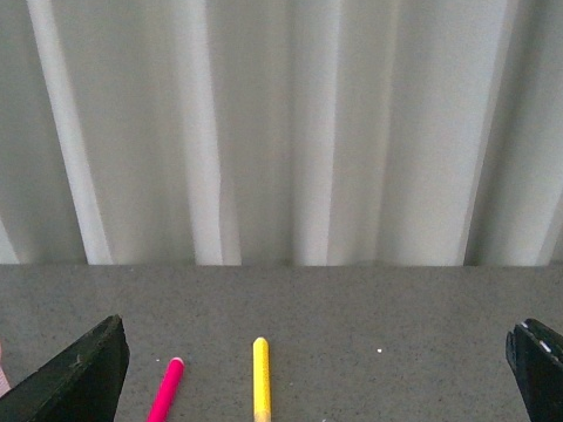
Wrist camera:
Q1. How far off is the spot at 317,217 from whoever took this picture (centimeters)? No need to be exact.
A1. 63 cm

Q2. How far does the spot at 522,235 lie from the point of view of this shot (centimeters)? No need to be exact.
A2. 65 cm

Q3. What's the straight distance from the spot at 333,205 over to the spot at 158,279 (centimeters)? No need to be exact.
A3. 25 cm

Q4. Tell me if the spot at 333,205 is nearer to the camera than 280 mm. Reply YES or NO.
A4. NO

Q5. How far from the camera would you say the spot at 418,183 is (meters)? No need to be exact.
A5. 0.62 m

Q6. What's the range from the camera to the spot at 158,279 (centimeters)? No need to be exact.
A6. 62 cm

